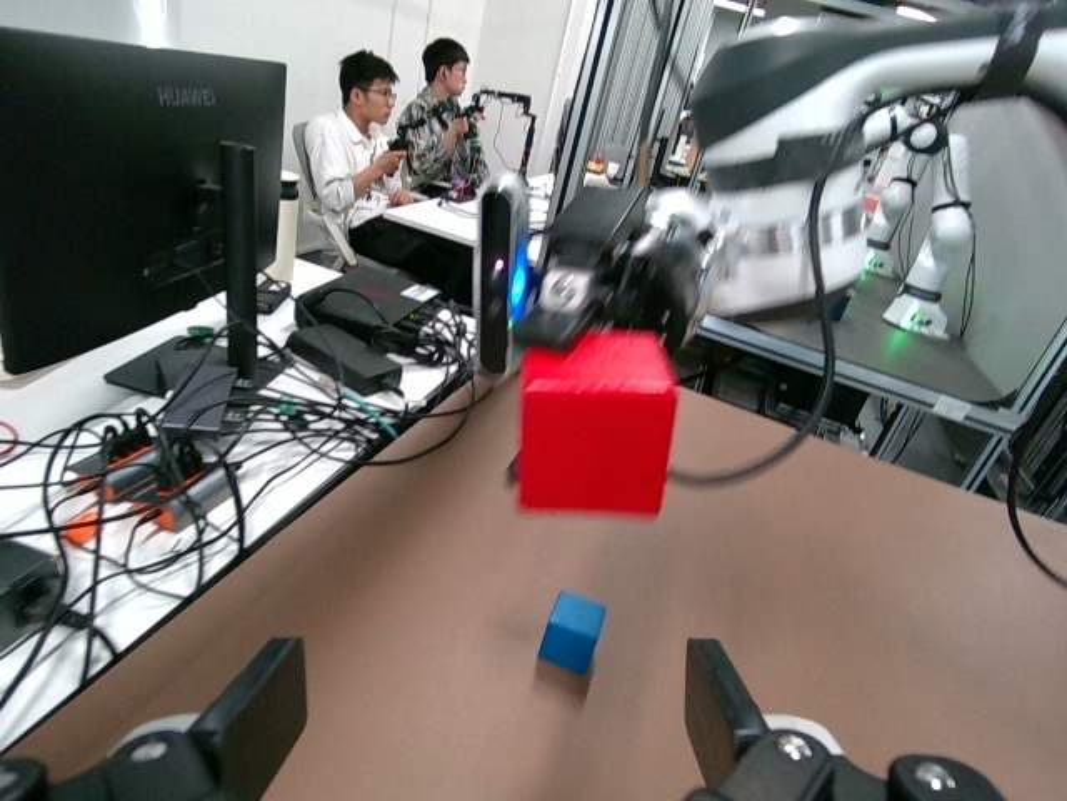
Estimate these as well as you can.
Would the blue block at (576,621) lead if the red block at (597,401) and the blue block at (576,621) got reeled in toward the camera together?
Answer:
no
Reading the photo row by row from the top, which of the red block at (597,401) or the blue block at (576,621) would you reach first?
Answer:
the red block
